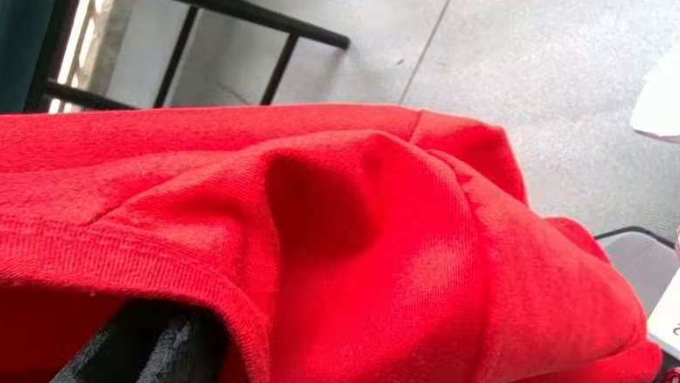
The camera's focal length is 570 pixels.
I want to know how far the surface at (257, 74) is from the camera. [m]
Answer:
The surface at (257, 74) is at a depth of 1.451m.
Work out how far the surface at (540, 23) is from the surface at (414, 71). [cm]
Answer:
The segment joining the surface at (540, 23) and the surface at (414, 71) has a length of 26.4cm.
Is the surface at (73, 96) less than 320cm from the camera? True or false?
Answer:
True.
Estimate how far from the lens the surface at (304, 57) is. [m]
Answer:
The z-distance from the camera to the surface at (304, 57) is 1.341m.
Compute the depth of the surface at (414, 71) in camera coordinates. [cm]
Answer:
From the viewpoint of this photo, the surface at (414, 71) is 111.7cm away.
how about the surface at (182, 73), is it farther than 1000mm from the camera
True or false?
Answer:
True.
